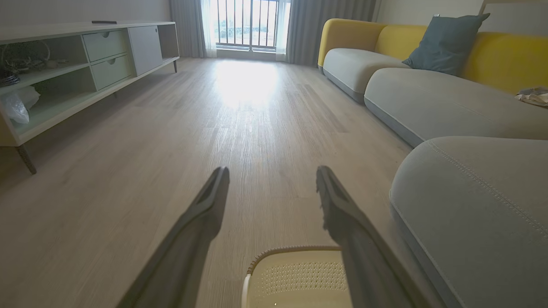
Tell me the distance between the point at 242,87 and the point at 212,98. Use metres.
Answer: Roughly 0.420 m
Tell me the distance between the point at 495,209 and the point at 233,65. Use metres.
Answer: Roughly 2.963 m
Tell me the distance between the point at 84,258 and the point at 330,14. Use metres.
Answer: Roughly 3.718 m
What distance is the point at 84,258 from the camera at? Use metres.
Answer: Roughly 0.598 m
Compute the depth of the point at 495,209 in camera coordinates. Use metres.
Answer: Roughly 0.399 m
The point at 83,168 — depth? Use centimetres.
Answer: Roughly 91.8 cm
